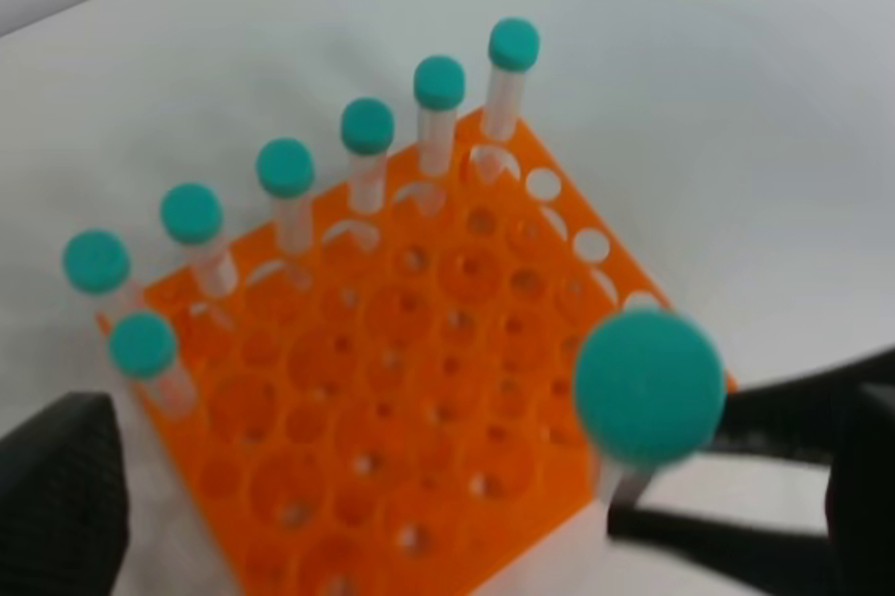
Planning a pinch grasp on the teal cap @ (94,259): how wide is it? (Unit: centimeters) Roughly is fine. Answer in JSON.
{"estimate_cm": 2}
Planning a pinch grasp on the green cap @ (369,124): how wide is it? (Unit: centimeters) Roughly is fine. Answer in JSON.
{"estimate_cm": 2}
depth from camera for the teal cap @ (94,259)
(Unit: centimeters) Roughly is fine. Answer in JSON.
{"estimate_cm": 32}
